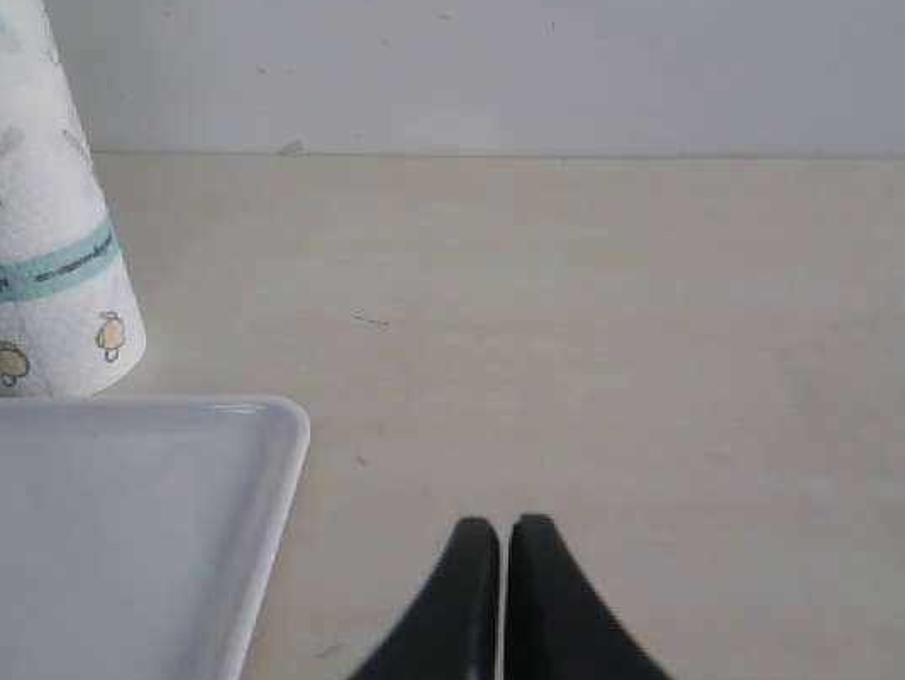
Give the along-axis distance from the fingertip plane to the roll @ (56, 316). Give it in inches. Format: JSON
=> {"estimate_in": 11.0}
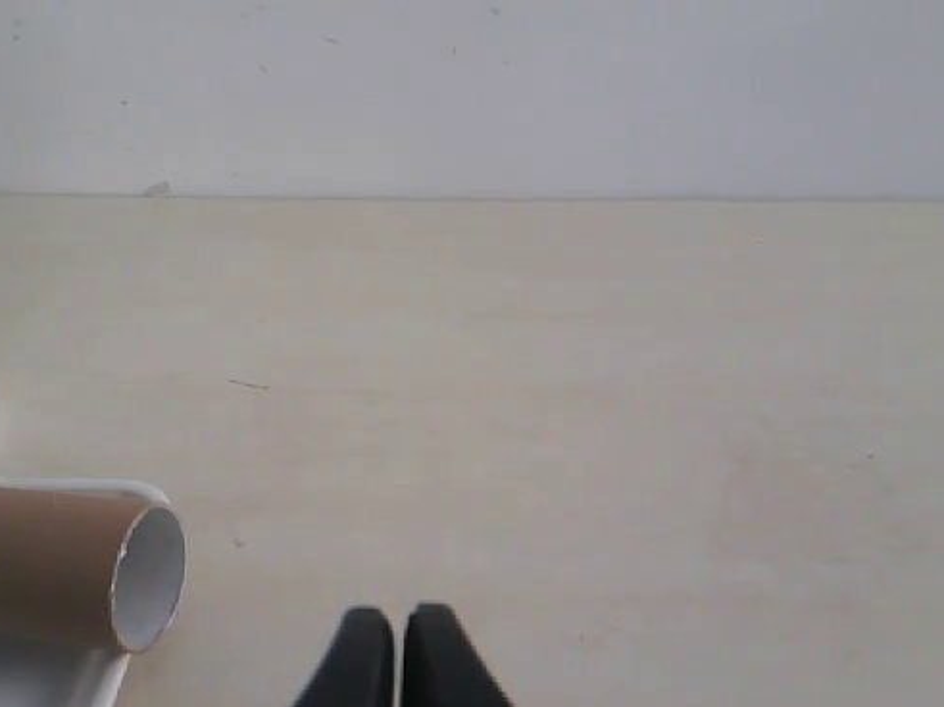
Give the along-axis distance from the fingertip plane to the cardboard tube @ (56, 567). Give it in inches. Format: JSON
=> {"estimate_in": 6.4}
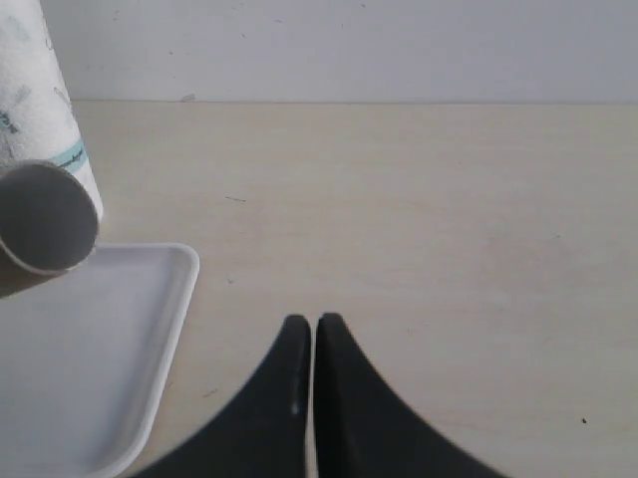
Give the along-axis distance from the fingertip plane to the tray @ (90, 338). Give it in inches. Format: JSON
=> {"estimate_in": 7.5}
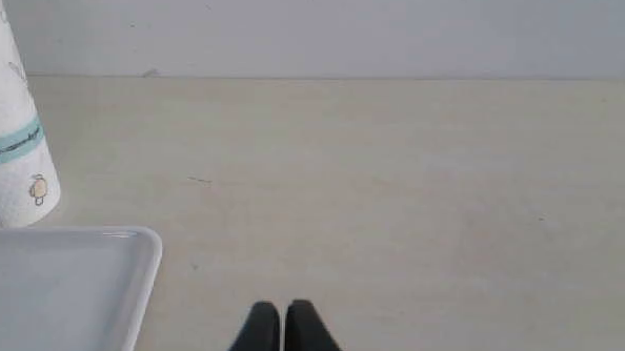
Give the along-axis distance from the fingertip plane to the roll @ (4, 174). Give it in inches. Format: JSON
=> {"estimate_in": 11.0}
